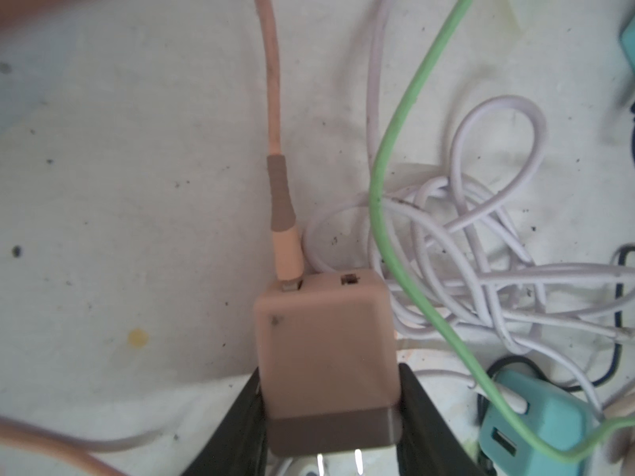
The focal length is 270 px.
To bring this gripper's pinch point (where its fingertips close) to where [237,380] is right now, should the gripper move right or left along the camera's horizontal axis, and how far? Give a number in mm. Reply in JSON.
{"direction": "left", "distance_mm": 35}

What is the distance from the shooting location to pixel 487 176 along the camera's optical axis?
0.113 metres

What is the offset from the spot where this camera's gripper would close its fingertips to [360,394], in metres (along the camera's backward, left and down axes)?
(0.021, -0.007, -0.007)

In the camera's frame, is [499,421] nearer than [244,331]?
No

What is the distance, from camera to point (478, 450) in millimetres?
143

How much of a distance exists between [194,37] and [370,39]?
0.189 ft

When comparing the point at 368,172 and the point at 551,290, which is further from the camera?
the point at 551,290

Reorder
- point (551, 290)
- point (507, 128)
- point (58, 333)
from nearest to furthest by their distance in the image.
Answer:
point (58, 333), point (507, 128), point (551, 290)

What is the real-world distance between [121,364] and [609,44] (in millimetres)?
239

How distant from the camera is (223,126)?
87mm

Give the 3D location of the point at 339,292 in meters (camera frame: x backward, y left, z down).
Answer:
(-0.075, -0.006, 0.014)

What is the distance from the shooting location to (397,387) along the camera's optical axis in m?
0.076

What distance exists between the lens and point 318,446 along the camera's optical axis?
0.249ft

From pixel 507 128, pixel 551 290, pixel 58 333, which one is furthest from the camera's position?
pixel 551 290

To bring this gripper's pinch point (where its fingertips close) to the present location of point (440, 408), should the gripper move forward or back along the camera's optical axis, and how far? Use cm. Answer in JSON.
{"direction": "forward", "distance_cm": 3.6}

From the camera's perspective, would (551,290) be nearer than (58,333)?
No

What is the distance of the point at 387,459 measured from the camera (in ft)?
0.424

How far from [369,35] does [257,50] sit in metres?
0.039

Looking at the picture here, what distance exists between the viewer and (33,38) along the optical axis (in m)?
0.074

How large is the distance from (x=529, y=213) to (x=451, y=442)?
108 millimetres

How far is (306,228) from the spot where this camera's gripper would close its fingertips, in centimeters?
5.2

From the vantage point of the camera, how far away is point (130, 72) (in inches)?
3.14

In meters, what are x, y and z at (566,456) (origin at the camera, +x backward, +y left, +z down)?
(-0.100, -0.095, 0.078)

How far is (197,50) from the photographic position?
82 mm

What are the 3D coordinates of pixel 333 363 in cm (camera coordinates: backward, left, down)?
(-7.4, -0.5, 3.2)

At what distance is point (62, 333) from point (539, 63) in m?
0.202

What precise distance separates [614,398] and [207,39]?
28.4 centimetres
